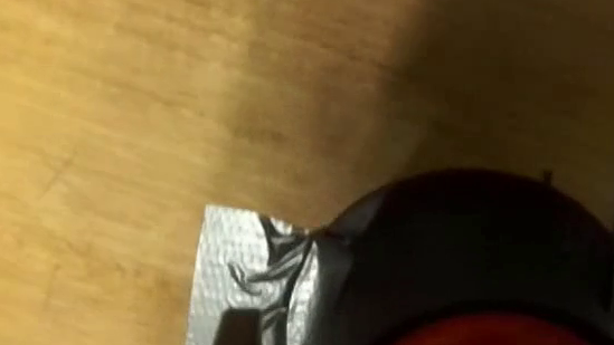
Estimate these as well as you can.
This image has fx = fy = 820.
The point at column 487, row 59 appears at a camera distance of 9 inches.
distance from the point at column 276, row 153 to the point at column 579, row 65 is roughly 3 inches
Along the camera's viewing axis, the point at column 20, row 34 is 9 inches out.
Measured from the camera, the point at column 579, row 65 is 9 inches away.
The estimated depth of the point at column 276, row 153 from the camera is 9 inches.
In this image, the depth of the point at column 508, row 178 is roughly 9 inches.
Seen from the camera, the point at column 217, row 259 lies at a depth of 10 inches.
